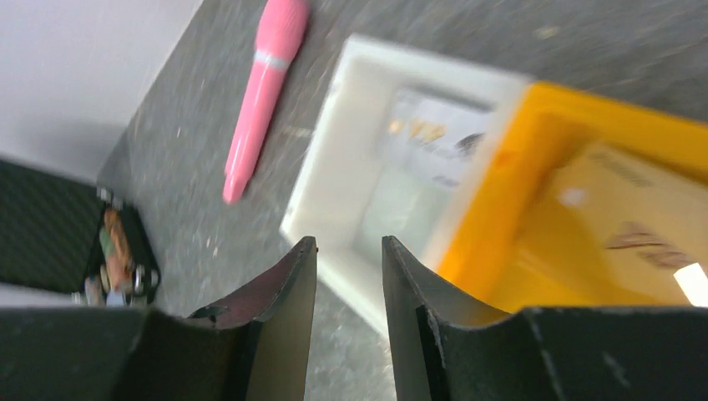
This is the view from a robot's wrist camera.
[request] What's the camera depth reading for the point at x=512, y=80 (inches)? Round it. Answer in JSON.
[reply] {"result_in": 6}
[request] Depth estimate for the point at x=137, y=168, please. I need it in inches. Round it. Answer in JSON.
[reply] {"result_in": 28}
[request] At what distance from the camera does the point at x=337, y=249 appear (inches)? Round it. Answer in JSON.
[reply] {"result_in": 12}
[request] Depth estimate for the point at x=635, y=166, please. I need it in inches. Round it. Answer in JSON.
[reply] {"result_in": 6}
